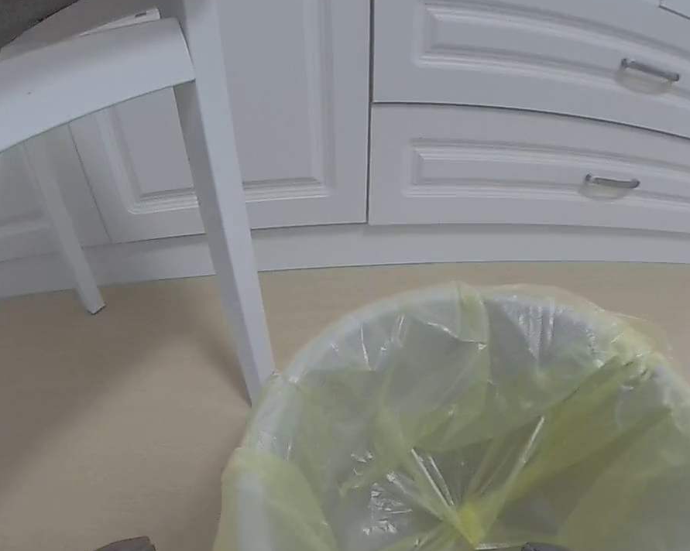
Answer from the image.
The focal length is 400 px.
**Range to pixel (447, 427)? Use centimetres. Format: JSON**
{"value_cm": 22.9}

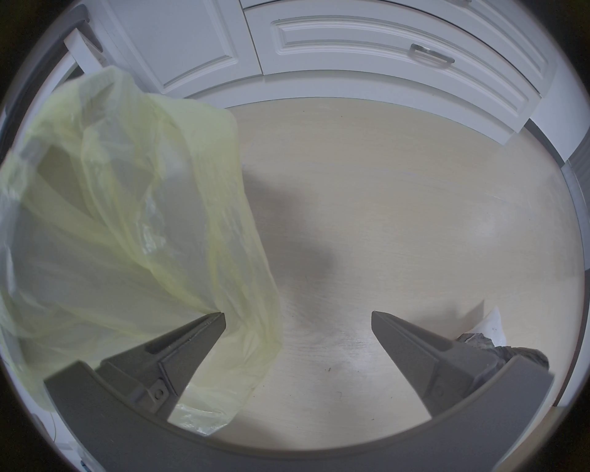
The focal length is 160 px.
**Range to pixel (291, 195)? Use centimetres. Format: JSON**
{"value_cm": 26.1}

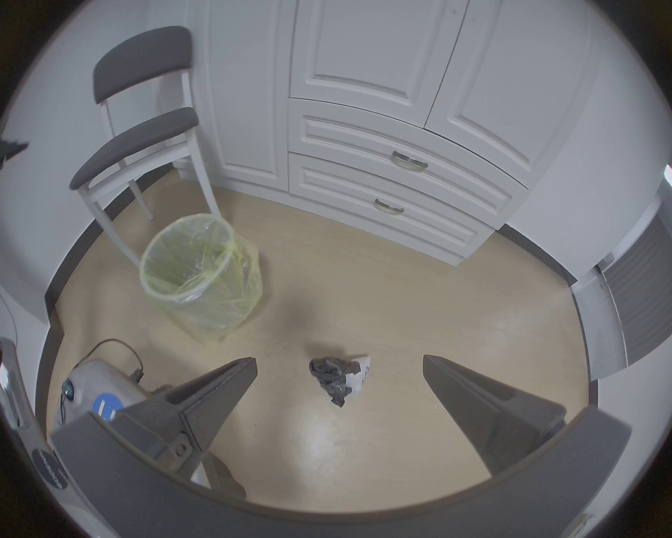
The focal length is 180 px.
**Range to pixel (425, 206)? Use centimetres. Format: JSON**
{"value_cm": 56.8}

